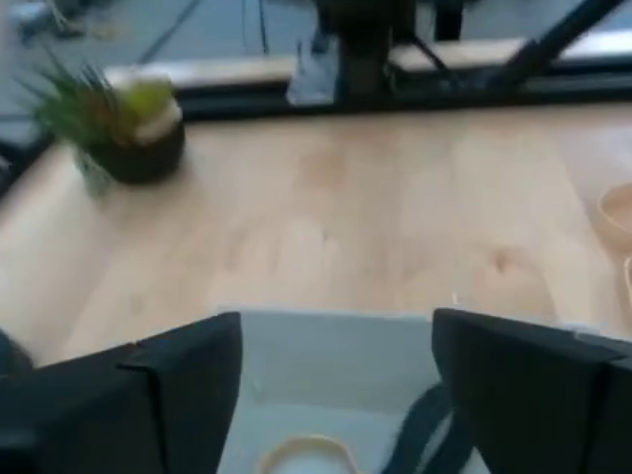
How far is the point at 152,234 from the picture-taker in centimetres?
40.2

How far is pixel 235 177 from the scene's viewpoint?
0.45 meters

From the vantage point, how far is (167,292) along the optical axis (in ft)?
1.15

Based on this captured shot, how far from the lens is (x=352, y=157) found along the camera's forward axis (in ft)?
1.50

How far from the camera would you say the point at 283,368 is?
248 millimetres

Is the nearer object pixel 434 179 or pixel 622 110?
pixel 434 179

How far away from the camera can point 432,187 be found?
1.345 feet

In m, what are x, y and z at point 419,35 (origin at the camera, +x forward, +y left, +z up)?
(0.515, -0.111, 0.217)

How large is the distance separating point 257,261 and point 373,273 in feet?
0.29

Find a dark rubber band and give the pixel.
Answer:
(412, 442)

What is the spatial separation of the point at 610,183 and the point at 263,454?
1.121 feet

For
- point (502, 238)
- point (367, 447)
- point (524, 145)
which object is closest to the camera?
point (367, 447)

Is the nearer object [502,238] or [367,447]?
[367,447]

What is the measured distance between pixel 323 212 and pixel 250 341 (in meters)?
0.18

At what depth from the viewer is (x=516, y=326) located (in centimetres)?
8.7

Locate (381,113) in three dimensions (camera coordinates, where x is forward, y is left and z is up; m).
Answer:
(0.511, -0.070, 0.132)

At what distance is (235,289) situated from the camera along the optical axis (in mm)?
346

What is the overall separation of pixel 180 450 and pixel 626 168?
442 millimetres
